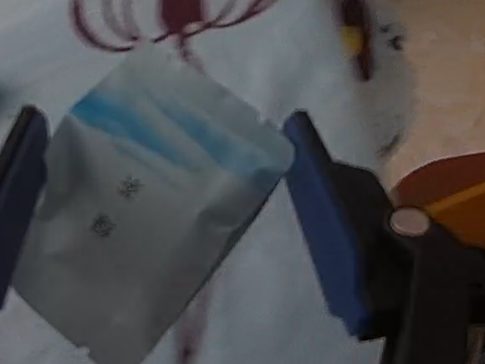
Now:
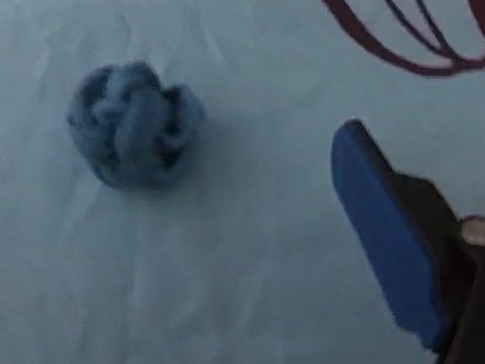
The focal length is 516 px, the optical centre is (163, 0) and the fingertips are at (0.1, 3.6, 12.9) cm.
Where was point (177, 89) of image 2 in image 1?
out of view
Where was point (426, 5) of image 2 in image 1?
[133, 17]
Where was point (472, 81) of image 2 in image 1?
[147, 50]
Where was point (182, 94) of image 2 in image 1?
out of view
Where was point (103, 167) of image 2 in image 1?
out of view
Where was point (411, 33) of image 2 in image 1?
[117, 33]
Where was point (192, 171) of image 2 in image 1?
out of view
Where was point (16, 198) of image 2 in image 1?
out of view
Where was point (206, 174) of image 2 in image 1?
out of view
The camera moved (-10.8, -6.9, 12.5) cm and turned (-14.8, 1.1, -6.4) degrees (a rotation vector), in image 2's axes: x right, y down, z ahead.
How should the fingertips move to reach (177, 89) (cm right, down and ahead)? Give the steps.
In image 1: out of view, so can't triangulate
Estimated depth ≈ 14.3 cm
Right of the camera = (x - centre x) × depth / focal length = (177 - 163) × 14.3 / 516 = 0.4 cm
Down from the camera = (y - centre y) × depth / focal length = (89 - 0) × 14.3 / 516 = 2.5 cm
From the fingertips = (right, down, depth) - fingertips = (0.4, 2.5, 14.3) - (0.1, 3.6, 12.9) = (0.3, -1.1, 1.4) cm
Between the fingers? no
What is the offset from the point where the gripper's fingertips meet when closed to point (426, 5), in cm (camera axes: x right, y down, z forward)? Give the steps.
In image 1: (133, 17)
Lens distortion: too large to triangulate
Estimated depth ≈ 15.7 cm
Right of the camera ≈ 8.8 cm
Down from the camera ≈ 0.2 cm
From the fingertips = (right, down, depth) - fingertips = (8.8, 0.2, 15.7) - (0.1, 3.6, 12.9) = (8.7, -3.4, 2.8) cm
Between the fingers? no
